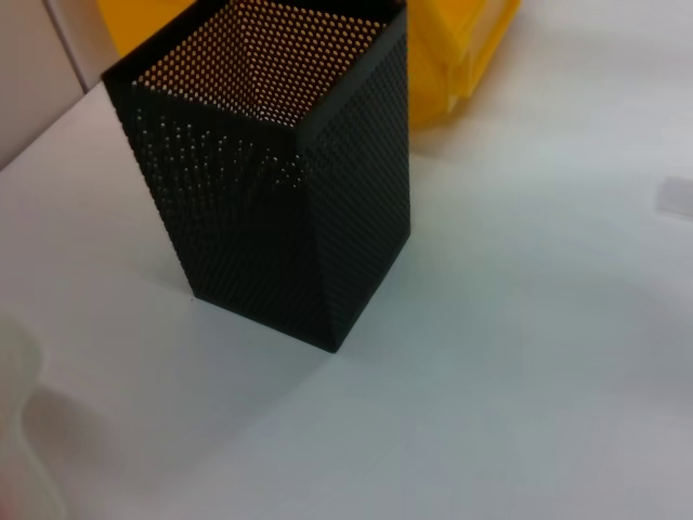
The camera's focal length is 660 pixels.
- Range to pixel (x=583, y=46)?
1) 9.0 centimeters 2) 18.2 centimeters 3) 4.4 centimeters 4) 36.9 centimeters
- 4
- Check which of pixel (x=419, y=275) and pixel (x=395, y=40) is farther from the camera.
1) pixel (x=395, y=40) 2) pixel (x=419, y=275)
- 2
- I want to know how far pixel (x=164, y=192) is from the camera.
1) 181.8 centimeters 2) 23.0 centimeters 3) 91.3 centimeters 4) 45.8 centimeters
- 2
